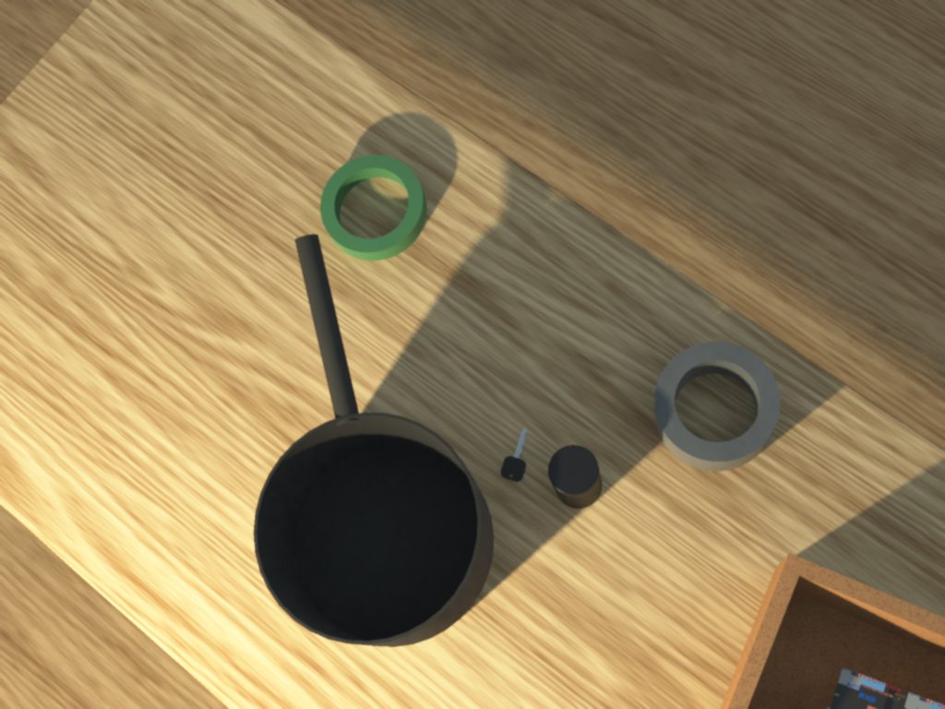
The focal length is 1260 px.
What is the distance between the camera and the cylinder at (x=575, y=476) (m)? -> 1.11
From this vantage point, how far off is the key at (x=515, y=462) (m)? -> 1.20
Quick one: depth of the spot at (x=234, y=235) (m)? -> 1.30
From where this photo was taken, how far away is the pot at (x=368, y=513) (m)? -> 1.20
